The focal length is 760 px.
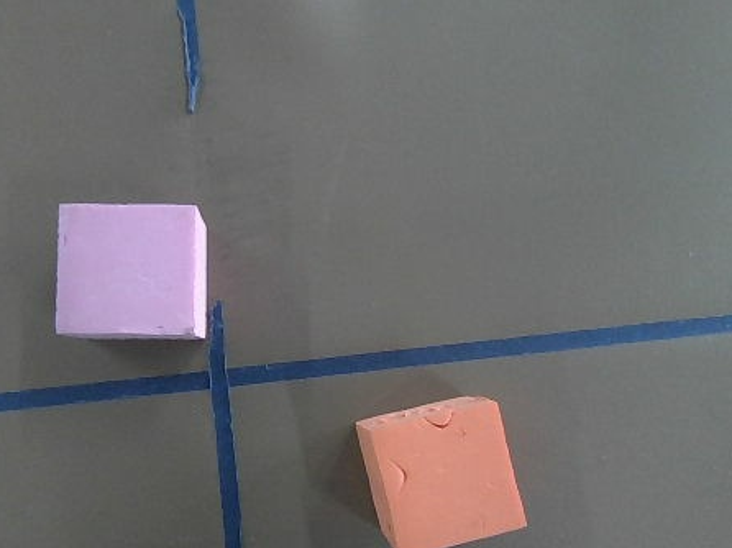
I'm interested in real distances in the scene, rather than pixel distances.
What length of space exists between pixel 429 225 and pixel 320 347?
9.1 cm

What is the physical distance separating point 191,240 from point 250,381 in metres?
0.093

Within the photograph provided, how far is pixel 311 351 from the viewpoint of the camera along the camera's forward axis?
412mm

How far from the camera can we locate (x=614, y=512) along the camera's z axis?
42.2 centimetres

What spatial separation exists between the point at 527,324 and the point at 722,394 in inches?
4.66

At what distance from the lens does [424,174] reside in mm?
432

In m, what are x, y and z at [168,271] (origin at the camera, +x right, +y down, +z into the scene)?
(-0.091, -0.001, 0.348)

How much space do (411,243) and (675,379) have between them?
16.7cm

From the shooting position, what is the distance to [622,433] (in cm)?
42.9

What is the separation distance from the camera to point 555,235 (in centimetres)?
43.8

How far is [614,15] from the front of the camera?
46.0 centimetres

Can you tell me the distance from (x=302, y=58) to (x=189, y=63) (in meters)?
0.063

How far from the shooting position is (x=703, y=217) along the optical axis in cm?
45.1

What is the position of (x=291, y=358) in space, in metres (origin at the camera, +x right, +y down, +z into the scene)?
(-0.040, 0.046, 0.410)

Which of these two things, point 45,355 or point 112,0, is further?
point 112,0

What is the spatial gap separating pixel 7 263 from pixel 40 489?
0.120m

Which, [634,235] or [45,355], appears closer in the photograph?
[45,355]

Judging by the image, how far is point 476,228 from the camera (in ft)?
1.419

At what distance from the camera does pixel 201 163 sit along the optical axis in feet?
1.366

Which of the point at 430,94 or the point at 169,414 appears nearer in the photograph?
the point at 169,414

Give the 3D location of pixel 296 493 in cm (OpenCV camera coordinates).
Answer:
(-3.7, 11.7, 40.1)
